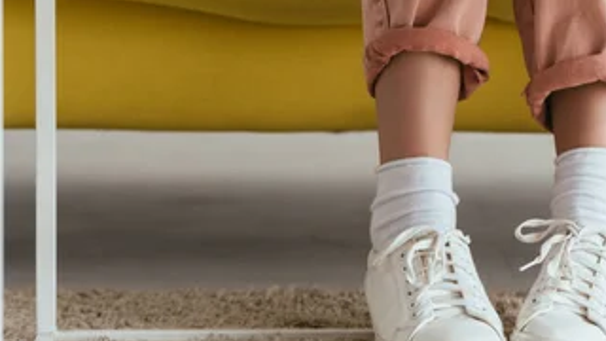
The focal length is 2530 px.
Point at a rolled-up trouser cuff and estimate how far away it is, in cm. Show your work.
Position in the image: (427, 46)
Opposite edges: (366, 48), (487, 61)
Size in pixels = sqrt((487 - 366)^2 + (61 - 48)^2) = 122 px
Actual size: about 10.4 cm
Distance = focal length * actual size / size in pixels = 2530 * 10.4 / 122 = 215.7 cm
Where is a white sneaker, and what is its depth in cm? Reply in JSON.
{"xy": [432, 307], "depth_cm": 210.9}
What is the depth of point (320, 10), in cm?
250.3
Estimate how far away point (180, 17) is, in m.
2.54
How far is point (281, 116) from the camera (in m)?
2.54
